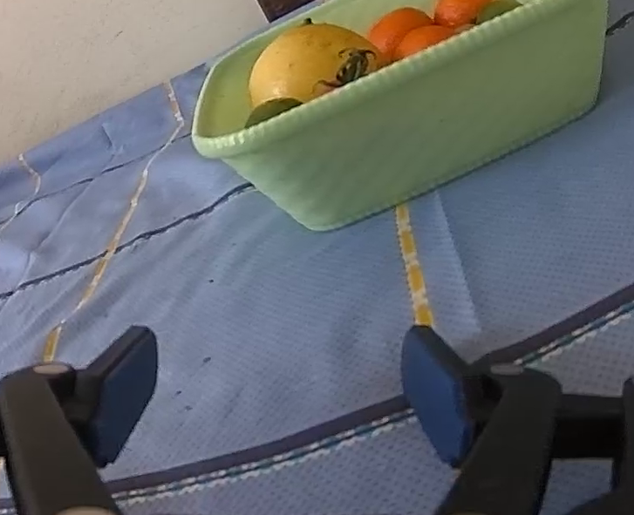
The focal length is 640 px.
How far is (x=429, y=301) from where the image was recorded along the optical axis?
0.192 m

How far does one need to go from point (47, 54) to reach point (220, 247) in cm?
37.1

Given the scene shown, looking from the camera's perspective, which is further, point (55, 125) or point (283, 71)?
point (55, 125)

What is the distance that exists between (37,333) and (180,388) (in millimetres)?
117

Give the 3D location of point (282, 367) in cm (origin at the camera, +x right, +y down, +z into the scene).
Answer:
(-1.0, 3.4, 19.8)

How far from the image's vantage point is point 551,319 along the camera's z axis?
16.4 centimetres

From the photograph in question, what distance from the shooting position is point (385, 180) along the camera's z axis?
0.233 metres

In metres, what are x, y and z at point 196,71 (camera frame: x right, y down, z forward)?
(-0.102, -0.158, 0.531)

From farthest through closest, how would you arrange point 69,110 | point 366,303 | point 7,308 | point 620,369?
point 69,110 > point 7,308 > point 366,303 > point 620,369

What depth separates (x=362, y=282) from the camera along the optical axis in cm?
21.4

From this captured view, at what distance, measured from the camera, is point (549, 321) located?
164mm

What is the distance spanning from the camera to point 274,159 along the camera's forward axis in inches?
8.66

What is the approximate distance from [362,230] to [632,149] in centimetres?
10.2

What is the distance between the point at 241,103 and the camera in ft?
1.045

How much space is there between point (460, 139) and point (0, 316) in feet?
0.846

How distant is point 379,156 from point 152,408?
4.56 inches

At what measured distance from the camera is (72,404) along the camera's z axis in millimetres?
96

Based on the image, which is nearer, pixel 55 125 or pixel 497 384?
pixel 497 384

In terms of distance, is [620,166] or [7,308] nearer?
[620,166]

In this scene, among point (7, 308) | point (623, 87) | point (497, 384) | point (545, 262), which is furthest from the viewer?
point (7, 308)

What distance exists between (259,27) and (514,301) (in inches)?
16.46

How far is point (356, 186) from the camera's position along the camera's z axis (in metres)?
0.233

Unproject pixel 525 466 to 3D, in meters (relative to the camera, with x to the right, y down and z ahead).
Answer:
(0.025, 0.025, 0.072)
